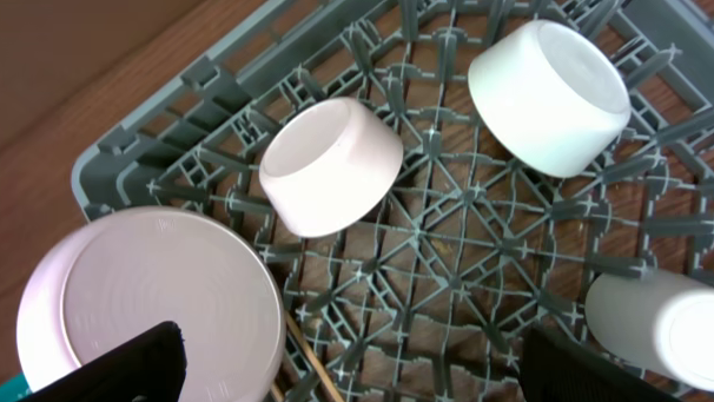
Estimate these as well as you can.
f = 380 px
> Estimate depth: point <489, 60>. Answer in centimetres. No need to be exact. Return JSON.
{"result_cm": 27}
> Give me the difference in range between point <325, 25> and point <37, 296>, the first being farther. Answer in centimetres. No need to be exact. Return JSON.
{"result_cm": 13}
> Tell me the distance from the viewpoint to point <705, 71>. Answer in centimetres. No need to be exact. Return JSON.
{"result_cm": 30}
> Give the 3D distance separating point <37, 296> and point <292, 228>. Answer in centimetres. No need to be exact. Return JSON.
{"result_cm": 16}
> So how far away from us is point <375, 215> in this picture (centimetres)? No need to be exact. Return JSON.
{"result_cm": 36}
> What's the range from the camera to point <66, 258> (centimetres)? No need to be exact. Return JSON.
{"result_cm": 23}
